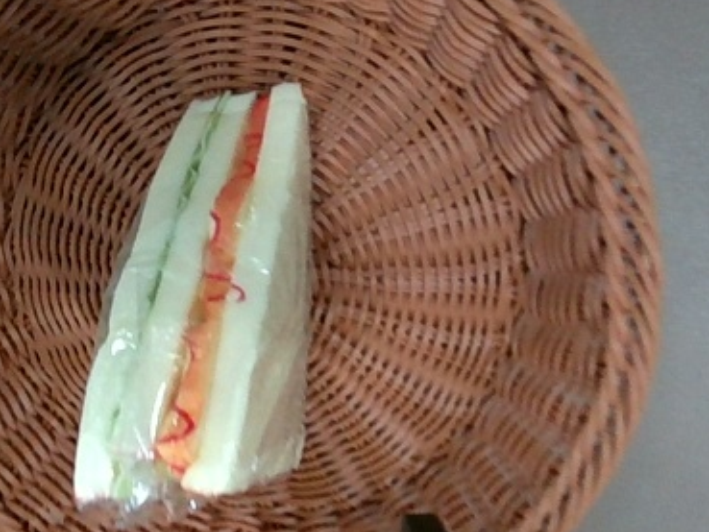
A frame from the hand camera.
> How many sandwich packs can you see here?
There is one sandwich pack.
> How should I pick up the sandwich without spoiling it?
Grip it gently by the sides, without squeezing.
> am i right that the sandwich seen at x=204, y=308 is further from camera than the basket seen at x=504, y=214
No
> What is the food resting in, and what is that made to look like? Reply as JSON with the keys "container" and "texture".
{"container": "basket", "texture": "woven wicker"}
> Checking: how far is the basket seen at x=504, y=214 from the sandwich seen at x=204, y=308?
They're about 12.3 cm apart.
